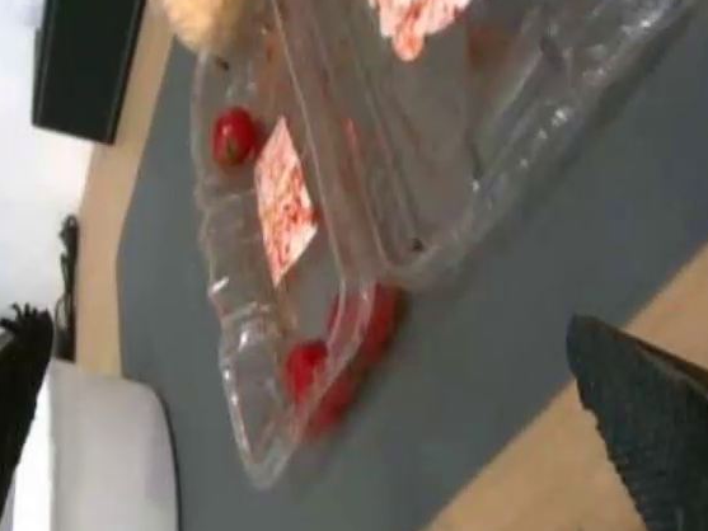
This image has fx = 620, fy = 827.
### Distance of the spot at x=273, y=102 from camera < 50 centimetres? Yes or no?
yes

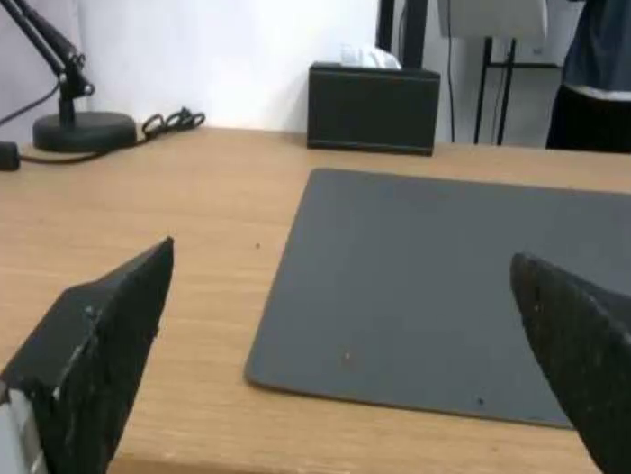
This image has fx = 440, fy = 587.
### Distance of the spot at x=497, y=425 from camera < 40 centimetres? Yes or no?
yes

